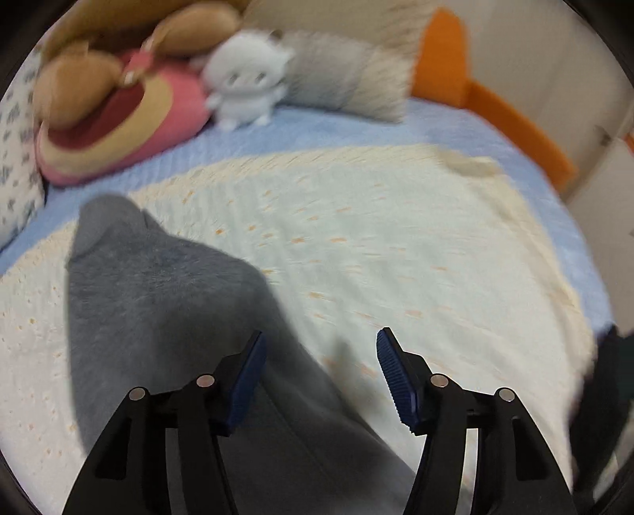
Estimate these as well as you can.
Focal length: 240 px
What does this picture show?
It shows a two-fingered black gripper over a bed where a grey cloth lies on a pale patterned cover, with plush toys and cushions at the far end.
What's the distance to the point at (245, 87) from the camera position in mm?
261 mm
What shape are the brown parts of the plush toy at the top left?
Rounded, like ovals
What's the spatial distance between the grey fleece garment at (158, 300) and the point at (245, 87) in mm?
316 mm
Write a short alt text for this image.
A black gripper reaches toward grey fabric lying on a bed with soft toys and pillows.
